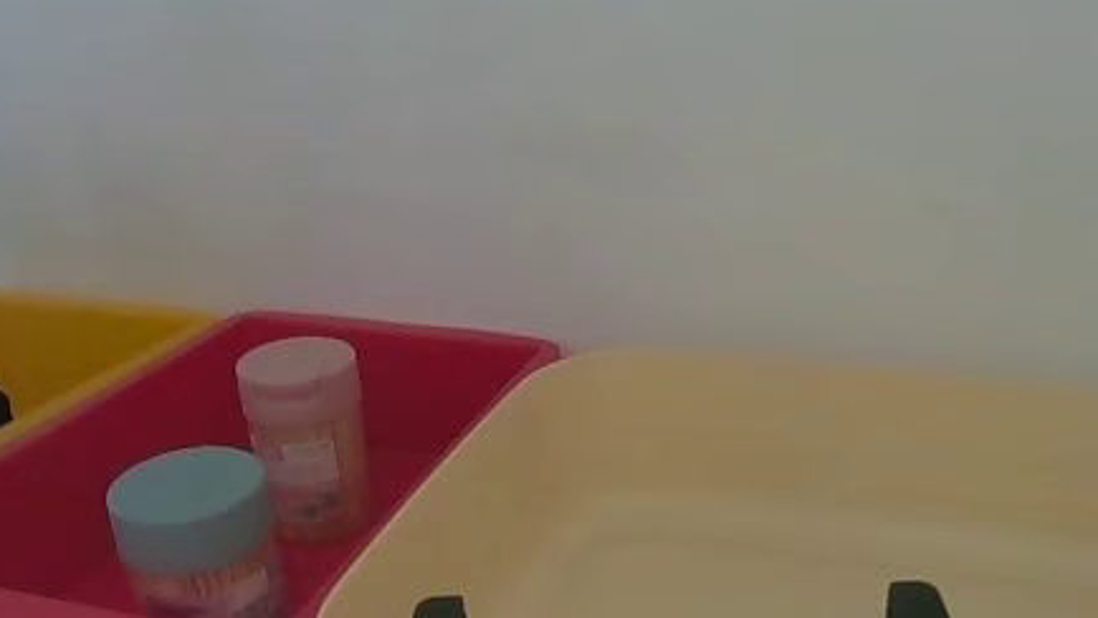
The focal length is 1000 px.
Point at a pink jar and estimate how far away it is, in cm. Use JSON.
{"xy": [297, 381], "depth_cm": 40.6}
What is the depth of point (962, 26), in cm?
36.2
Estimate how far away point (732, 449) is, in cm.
45.2
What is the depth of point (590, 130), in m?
0.429
